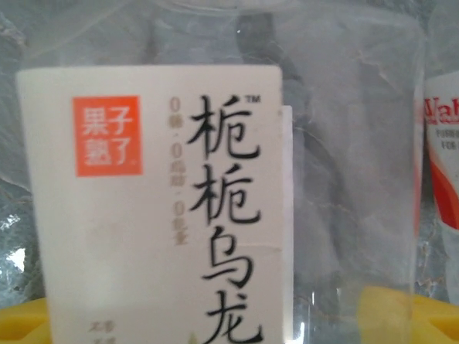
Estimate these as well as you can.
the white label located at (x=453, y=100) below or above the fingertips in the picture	above
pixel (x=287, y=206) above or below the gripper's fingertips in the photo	above
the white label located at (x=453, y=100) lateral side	right
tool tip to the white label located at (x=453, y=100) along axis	2.4 centimetres
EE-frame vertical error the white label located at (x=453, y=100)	up: 5.6 centimetres
